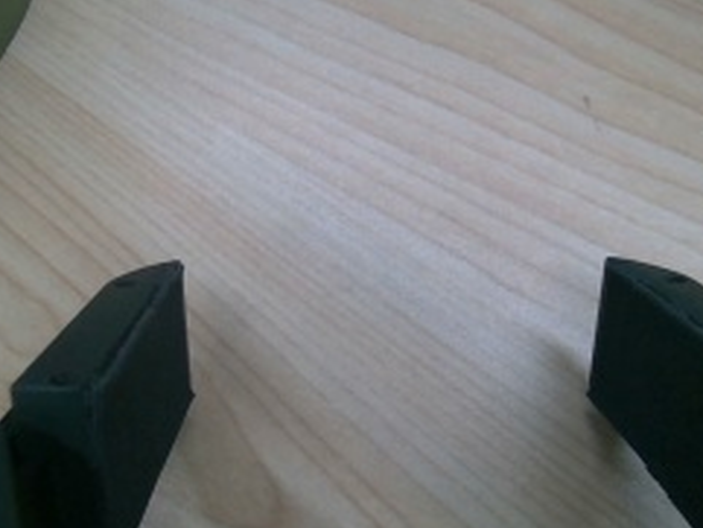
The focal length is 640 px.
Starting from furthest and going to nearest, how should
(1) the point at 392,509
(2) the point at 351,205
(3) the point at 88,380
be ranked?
1. (2) the point at 351,205
2. (1) the point at 392,509
3. (3) the point at 88,380

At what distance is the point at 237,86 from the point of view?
140 mm

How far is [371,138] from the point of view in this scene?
0.132 metres

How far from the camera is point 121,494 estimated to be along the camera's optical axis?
0.066m

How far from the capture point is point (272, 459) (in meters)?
0.103

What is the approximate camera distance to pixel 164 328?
0.080m

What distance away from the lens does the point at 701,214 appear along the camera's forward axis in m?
0.122

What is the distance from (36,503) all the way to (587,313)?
0.296 feet

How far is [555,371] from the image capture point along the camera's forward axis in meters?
0.109

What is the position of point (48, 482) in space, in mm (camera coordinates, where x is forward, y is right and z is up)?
(62, -30, -22)

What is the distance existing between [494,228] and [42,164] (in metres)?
0.094

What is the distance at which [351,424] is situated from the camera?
0.346 feet

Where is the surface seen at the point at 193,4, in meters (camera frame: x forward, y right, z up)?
(0.152, -0.038, 0.063)

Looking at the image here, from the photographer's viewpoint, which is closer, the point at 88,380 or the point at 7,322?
the point at 88,380

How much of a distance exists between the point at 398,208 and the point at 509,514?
0.058 metres

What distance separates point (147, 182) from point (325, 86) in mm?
44

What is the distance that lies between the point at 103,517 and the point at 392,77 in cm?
10.7

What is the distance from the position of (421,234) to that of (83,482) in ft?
0.251

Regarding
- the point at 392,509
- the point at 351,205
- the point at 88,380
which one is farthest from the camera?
the point at 351,205

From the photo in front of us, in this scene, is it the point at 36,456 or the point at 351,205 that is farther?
the point at 351,205

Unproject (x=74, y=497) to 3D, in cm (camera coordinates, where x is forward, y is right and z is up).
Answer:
(6.2, -2.7, -2.3)

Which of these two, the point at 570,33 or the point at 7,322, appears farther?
the point at 570,33

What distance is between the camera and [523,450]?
10.3cm
